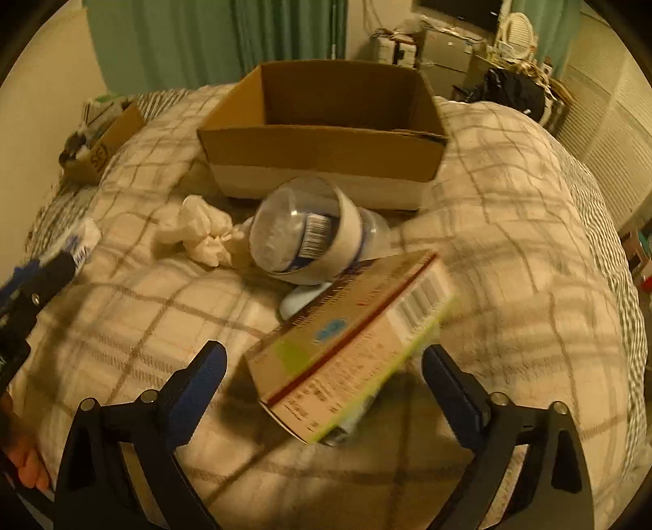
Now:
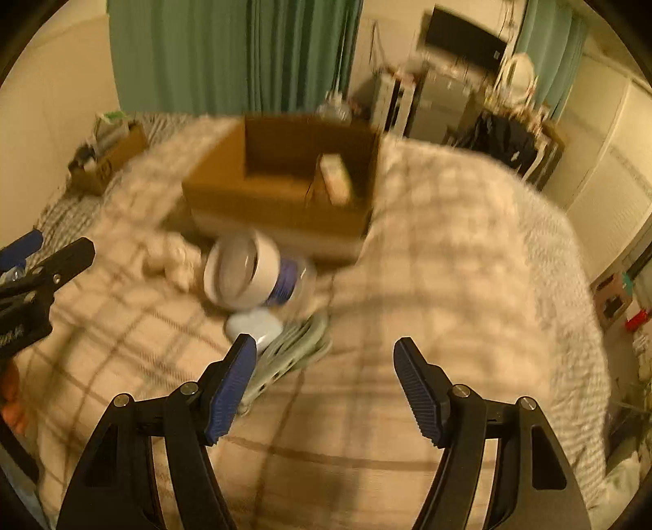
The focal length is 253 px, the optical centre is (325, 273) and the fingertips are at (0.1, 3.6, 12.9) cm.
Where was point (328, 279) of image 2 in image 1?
[397, 234]
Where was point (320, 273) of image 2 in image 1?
[391, 227]
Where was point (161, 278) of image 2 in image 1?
[179, 255]
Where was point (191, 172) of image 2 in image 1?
[207, 119]
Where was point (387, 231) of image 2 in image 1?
[443, 179]
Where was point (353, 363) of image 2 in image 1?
[474, 333]
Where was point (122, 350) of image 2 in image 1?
[137, 366]
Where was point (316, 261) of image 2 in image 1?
[381, 213]
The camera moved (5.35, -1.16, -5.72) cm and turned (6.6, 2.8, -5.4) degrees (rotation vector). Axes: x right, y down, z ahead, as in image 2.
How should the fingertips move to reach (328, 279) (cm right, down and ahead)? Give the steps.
Same point in image 1: (397, 234)
Lens distortion: small
With the camera's turn undone = (397, 234) rotated by (-6.6, -2.8, 5.4) degrees = (385, 270)
Disparity in x = 385 − 328 = 57 px
Pixels from centre = 385 − 325 = 60 px
Depth = (focal length × move right − pixels from centre × move ahead) ÷ disparity = (253 × 5.35 − 60 × (-5.72)) ÷ 57 = (1353.55 − (-343.2)) ÷ 57 = 1696.75 ÷ 57 = 29.8 cm
Right of the camera = (x − centre x) × depth ÷ focal length = (328 − 325) × 29.8 ÷ 253 = 0.4 cm
Down from the camera = (y − centre y) × depth ÷ focal length = (279 − 273) × 29.8 ÷ 253 = 0.7 cm
From the fingertips = (right, down, depth) − fingertips = (0.4, 0.7, 29.8) − (0.1, 3.6, 12.9) = (0.3, -2.9, 16.9) cm
Is that point where the fingertips would close? no
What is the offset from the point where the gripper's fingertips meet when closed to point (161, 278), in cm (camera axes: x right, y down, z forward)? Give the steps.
Same point in image 1: (179, 255)
Lens distortion: too large to triangulate
Depth by eye ≈ 25.2 cm
Right of the camera ≈ -19.4 cm
Down from the camera ≈ 0.6 cm
From the fingertips = (right, down, depth) − fingertips = (-19.4, 0.6, 25.2) − (0.1, 3.6, 12.9) = (-19.5, -3.0, 12.3) cm
Is that point where the fingertips would close? no
